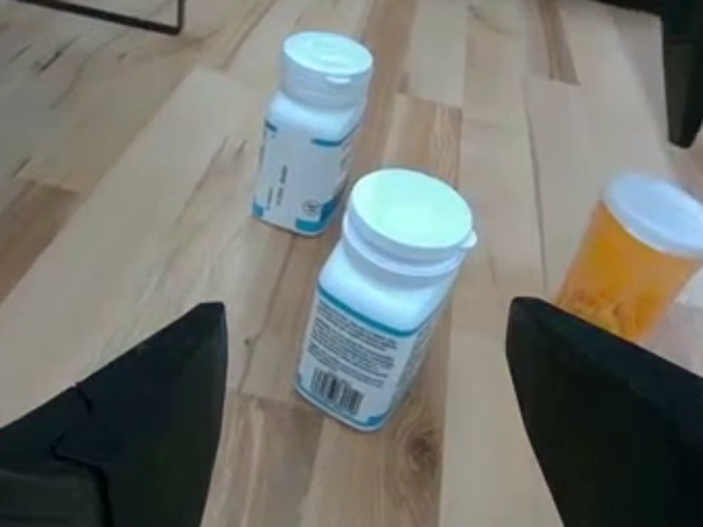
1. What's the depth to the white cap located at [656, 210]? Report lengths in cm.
~25.6 centimeters
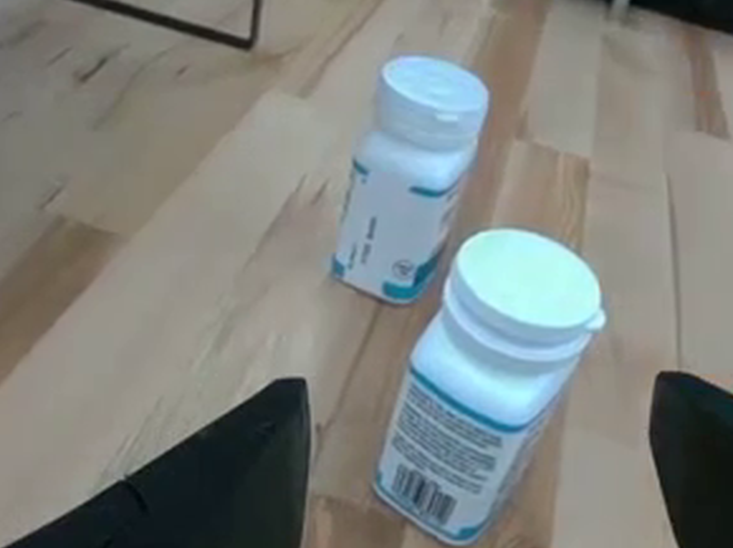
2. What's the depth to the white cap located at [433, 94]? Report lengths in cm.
~28.0 centimeters
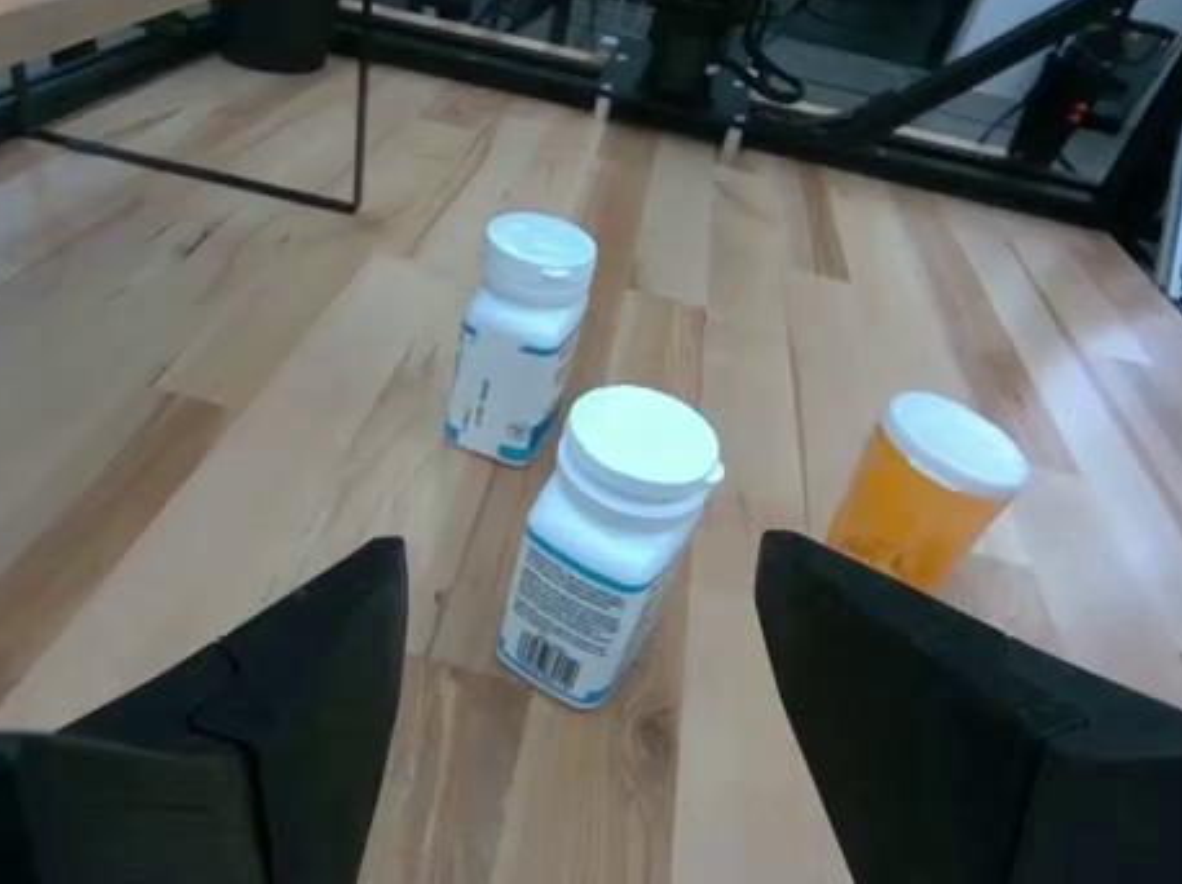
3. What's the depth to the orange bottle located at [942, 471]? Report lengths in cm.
~24.8 centimeters
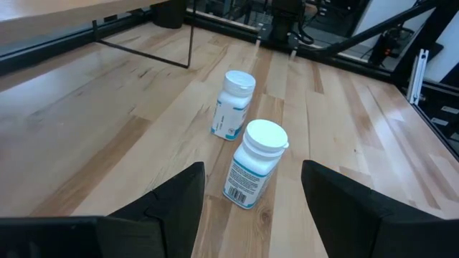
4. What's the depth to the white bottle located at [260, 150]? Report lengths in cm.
~20.1 centimeters
